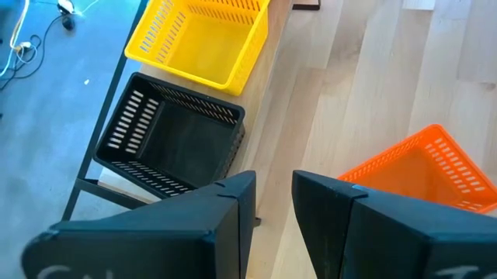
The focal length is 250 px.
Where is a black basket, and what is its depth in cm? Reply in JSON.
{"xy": [168, 146], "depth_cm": 32.7}
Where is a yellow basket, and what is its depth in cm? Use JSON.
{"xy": [199, 37], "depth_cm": 34.4}
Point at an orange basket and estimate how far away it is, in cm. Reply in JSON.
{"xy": [423, 170], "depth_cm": 35.6}
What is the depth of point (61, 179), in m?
1.59
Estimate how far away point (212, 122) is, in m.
0.32
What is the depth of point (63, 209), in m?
1.52
